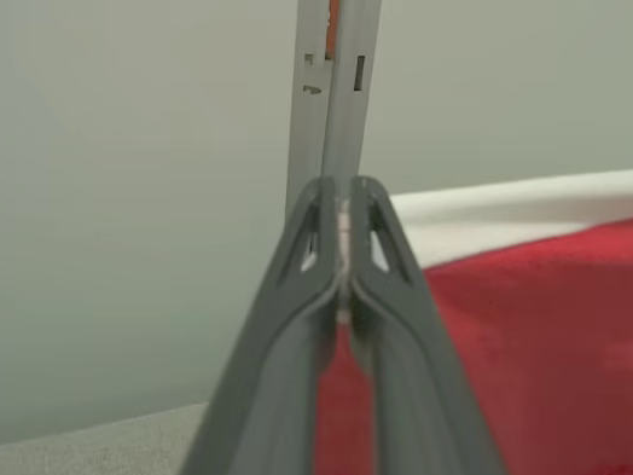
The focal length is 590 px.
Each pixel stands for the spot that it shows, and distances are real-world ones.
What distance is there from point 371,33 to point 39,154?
309 millimetres

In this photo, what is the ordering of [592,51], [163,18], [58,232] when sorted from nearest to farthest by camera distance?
1. [163,18]
2. [58,232]
3. [592,51]

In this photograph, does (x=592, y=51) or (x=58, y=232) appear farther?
(x=592, y=51)

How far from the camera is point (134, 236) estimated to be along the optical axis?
21.40 inches

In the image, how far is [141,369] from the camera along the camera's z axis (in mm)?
617

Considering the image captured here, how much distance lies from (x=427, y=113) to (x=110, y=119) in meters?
0.308

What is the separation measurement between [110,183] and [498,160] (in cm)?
41.4

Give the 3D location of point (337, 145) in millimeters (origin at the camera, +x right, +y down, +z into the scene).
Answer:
(22, -91, 582)

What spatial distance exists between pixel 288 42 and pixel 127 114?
0.152 meters

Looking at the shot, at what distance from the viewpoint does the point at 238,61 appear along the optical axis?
50.2 cm

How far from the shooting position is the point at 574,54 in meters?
0.638

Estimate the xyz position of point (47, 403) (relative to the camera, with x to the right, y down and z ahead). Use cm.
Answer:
(-25.9, 15.9, 59.5)

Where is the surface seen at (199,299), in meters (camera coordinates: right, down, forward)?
(-0.115, 0.060, 0.602)

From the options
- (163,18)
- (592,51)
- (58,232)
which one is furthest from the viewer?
(592,51)

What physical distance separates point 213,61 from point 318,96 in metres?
0.107

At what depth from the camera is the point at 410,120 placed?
0.596 meters

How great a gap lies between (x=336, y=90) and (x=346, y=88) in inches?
0.40

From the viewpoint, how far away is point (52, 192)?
0.497 m

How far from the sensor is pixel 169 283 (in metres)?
0.581

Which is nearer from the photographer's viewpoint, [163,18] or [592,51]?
[163,18]

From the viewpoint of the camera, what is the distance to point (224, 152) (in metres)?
0.538

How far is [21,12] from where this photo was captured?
1.392 feet
